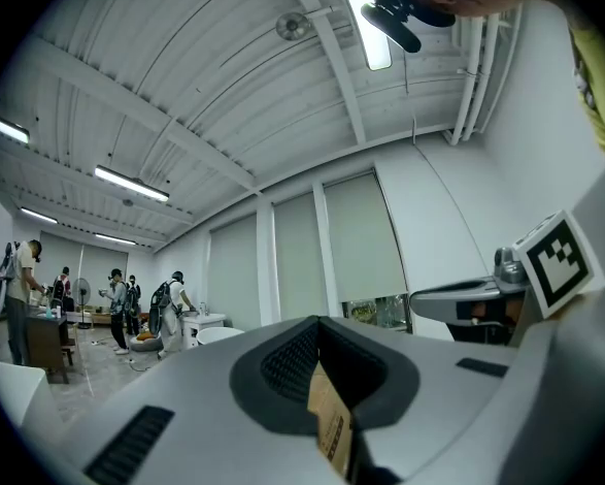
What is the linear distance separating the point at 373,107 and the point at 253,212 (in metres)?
2.354

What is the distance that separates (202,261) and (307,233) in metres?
2.399

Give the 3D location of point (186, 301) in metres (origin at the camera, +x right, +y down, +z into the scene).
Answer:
(-1.969, 0.993, 2.221)

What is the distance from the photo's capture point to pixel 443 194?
1276 millimetres

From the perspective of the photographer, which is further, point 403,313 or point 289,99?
point 403,313

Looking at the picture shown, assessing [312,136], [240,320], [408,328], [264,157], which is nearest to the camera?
[408,328]

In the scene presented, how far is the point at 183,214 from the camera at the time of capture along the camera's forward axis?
2961 mm

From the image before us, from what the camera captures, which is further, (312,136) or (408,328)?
(312,136)

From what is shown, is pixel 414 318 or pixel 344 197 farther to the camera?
pixel 344 197

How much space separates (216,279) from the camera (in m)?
2.814

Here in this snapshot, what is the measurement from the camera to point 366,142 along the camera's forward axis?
1601 mm

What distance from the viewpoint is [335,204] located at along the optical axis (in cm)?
200.7

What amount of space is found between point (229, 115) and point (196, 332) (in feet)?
9.649

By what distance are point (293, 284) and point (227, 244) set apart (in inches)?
65.16

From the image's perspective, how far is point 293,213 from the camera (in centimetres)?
229.4

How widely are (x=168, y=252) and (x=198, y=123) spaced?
4424mm

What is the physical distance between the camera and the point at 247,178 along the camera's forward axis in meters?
2.218

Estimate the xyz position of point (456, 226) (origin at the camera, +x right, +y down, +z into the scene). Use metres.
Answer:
(1.562, -0.162, 1.170)

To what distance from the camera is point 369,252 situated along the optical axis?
5.469 feet

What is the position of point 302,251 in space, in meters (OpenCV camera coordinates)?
(-0.001, 0.117, 2.065)

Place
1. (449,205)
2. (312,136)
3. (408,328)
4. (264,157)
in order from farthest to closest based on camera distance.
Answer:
1. (264,157)
2. (312,136)
3. (408,328)
4. (449,205)

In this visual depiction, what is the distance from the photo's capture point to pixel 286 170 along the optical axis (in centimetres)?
207.3

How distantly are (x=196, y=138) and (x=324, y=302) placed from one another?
2.477m
